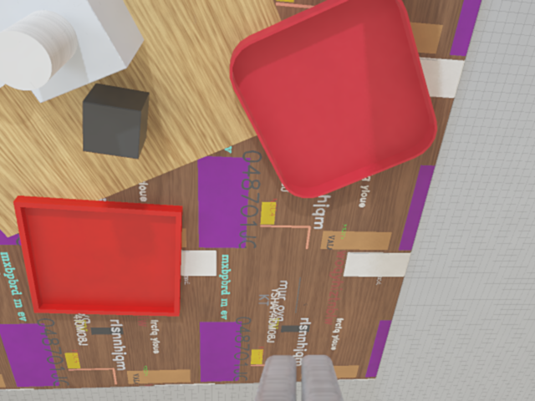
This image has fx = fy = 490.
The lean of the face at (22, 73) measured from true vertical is 90°.
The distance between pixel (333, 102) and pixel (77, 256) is 285 mm.
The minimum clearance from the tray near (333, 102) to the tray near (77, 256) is 96 mm.
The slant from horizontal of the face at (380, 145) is 0°.
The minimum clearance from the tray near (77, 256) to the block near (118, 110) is 67 mm.
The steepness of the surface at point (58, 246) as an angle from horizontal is 0°.
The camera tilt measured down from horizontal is 57°.
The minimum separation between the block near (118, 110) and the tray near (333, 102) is 67 mm.
